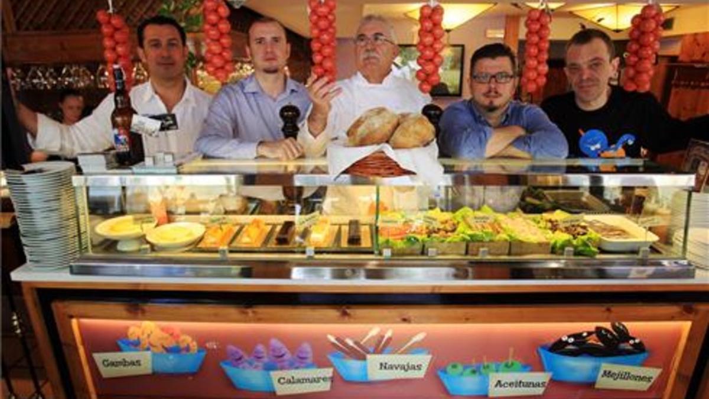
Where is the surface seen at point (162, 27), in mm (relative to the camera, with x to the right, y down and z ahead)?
(-1308, -1173, 3367)

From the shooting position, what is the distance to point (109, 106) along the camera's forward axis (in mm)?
3566

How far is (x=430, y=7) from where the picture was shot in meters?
3.00

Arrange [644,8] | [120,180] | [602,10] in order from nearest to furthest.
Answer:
[120,180] → [644,8] → [602,10]

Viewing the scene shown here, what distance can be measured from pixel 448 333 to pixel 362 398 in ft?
1.82

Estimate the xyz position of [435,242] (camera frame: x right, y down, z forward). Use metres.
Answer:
(0.38, 0.20, 2.34)

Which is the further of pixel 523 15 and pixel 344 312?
pixel 523 15

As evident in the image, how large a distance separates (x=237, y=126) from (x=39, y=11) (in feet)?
13.1

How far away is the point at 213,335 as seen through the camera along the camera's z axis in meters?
2.38

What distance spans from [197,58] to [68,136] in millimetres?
2031

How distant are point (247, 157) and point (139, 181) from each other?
2.04ft

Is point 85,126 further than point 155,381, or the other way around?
point 85,126

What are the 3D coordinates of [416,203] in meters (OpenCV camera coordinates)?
(0.32, 0.02, 2.52)

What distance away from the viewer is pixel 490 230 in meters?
2.38

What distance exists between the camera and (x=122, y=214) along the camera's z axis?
2.46 m

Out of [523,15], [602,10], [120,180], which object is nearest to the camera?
[120,180]

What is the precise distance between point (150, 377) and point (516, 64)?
2633 mm

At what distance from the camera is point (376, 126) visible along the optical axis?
2.33 metres

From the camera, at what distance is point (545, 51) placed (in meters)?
3.18

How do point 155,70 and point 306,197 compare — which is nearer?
point 306,197

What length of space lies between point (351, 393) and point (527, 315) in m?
0.95

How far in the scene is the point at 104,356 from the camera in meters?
2.44

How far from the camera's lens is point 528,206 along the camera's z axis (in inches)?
104
